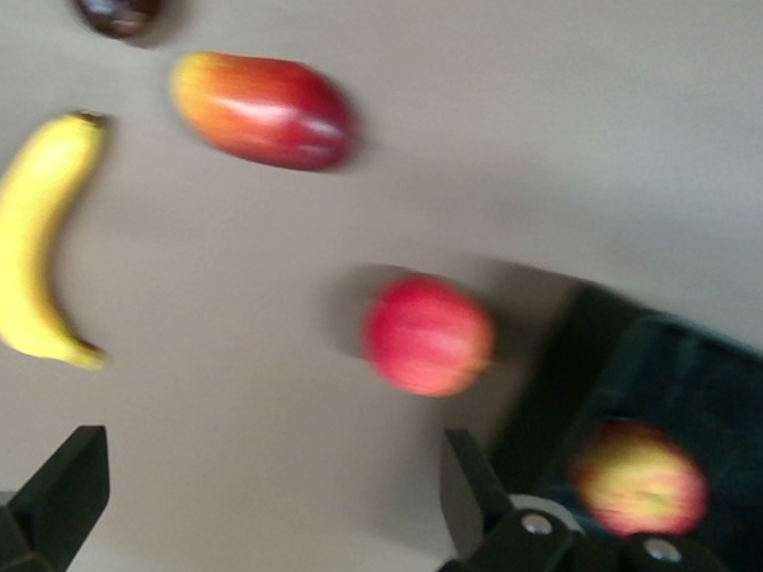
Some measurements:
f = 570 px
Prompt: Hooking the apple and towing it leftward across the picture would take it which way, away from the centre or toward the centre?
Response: Toward the centre

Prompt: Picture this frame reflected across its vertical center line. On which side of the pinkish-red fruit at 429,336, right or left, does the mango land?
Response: Right

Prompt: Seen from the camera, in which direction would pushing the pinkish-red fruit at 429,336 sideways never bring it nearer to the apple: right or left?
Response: Left

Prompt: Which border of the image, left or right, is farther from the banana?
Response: Right

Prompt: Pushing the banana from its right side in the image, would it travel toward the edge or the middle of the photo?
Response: The edge

